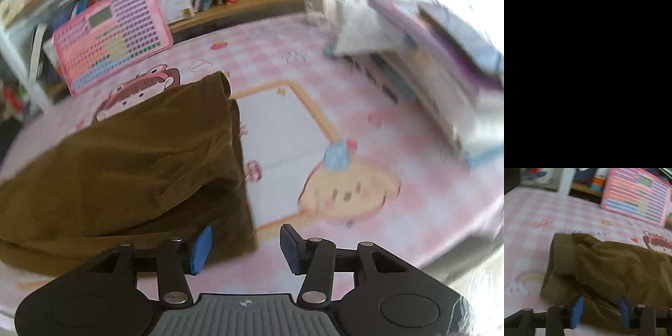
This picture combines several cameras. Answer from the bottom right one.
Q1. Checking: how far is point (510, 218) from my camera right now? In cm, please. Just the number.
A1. 34.6

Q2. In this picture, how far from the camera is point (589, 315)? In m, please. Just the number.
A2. 0.195

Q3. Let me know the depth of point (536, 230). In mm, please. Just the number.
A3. 341

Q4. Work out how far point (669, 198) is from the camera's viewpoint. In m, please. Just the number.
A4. 0.607

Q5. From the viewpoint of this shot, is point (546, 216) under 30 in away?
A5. Yep.

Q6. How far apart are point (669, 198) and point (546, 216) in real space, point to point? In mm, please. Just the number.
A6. 543

